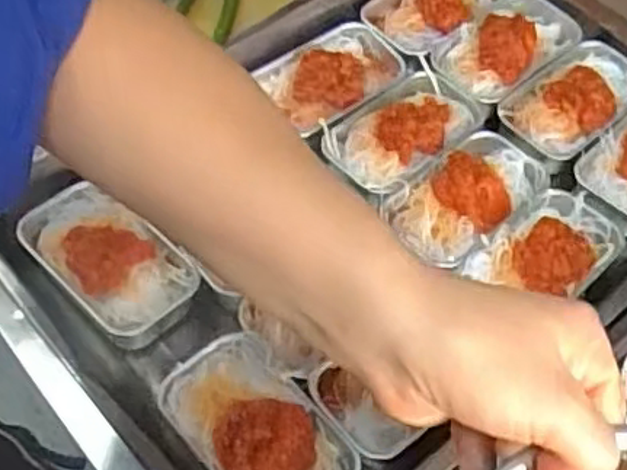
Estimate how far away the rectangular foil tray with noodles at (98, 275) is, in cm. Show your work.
Opposite edges: (50, 197), (175, 322)
Real size ≈ 11.6 cm
Size in the image = √((175 - 50)² + (322 - 197)²) = 177 px
Focal length ≈ 860 px
Depth = focal length × real size / size in the image = 860 × 11.6 / 177 = 56.4 cm
